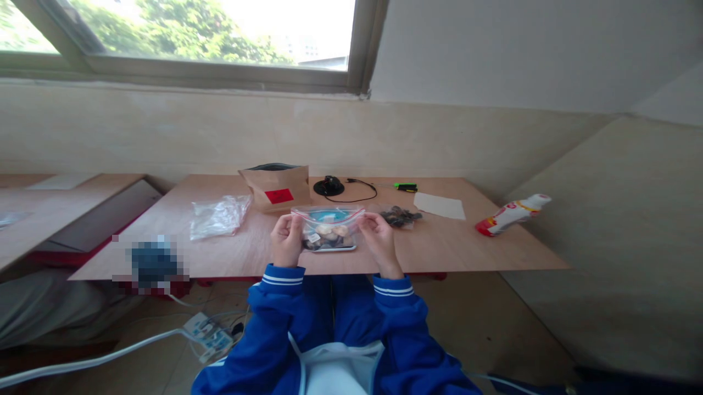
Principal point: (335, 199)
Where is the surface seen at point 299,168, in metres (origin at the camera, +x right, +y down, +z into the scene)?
(-0.094, -0.107, 0.460)

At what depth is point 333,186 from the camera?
69.1cm

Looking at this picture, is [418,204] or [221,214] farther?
[418,204]

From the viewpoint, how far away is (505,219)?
482 millimetres

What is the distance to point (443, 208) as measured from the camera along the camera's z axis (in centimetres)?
64.0

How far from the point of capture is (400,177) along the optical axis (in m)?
0.787

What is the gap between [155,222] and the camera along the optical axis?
0.525 metres

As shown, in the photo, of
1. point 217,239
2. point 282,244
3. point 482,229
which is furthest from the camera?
point 482,229

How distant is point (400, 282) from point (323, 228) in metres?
0.168

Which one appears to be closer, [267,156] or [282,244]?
[282,244]

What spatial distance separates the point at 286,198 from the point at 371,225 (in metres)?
0.296

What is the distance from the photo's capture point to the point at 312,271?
1.409 feet

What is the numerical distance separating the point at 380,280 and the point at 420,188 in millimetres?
572

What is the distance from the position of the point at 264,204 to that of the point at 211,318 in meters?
0.771

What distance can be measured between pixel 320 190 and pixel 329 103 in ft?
1.250

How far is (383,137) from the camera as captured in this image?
2.068ft

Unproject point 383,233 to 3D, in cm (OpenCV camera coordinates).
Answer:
(8.6, 8.2, 31.2)

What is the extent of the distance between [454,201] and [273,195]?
662mm

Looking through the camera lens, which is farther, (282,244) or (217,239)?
(217,239)

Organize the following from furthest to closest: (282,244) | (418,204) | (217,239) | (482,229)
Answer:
(418,204) > (482,229) > (217,239) > (282,244)

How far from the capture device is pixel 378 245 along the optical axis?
300mm

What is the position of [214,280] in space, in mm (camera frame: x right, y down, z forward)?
(-618, 558, 893)

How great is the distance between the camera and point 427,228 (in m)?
0.553
